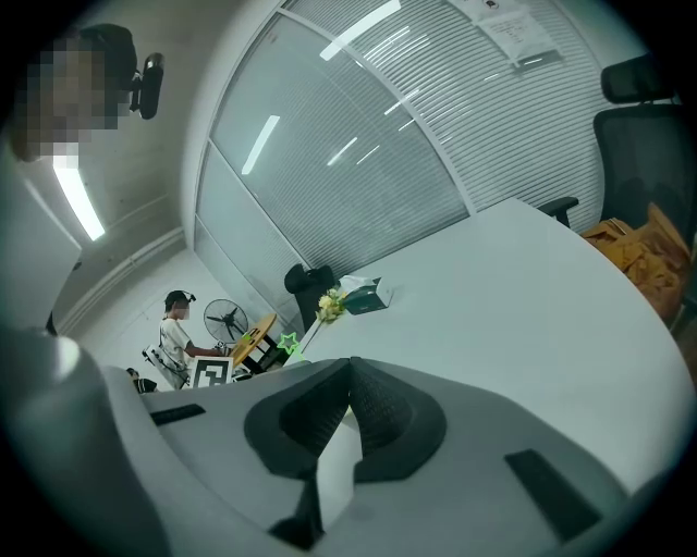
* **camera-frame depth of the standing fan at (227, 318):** 219.2 cm
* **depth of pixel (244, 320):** 225.7 cm
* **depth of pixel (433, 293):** 42.4 cm
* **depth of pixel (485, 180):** 51.5 cm
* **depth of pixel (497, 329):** 22.8 cm
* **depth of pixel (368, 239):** 91.7 cm
